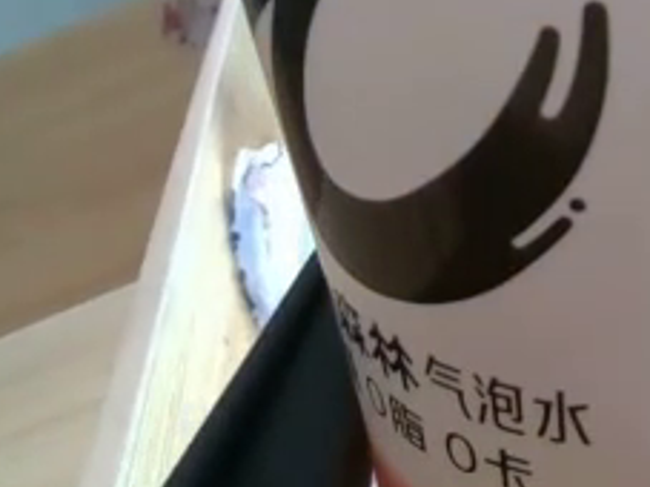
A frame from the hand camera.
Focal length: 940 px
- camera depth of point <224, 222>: 24.7 in
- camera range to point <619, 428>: 2.6 in
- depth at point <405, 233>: 2.6 in
